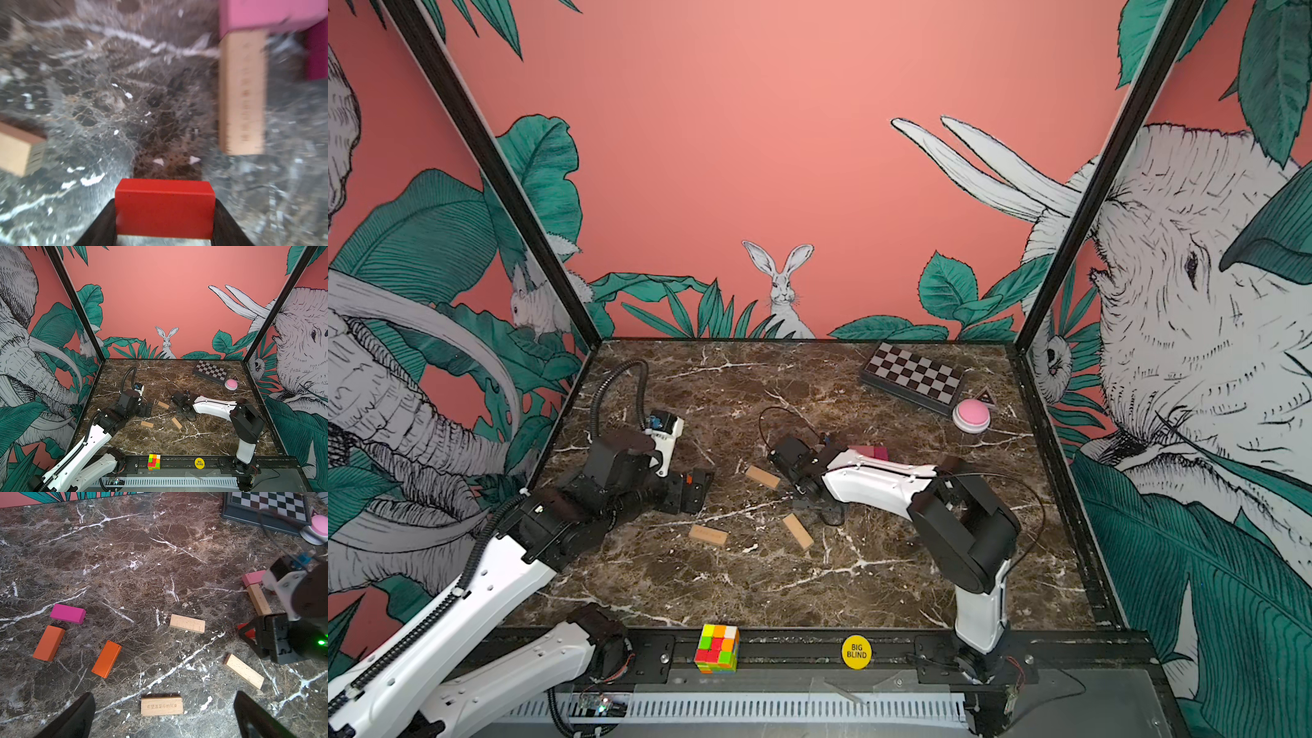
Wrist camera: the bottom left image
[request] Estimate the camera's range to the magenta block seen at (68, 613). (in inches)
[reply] 11.6 in.
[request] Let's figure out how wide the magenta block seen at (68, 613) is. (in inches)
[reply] 1.2 in.
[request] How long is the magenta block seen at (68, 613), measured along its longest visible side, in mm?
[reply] 65 mm.
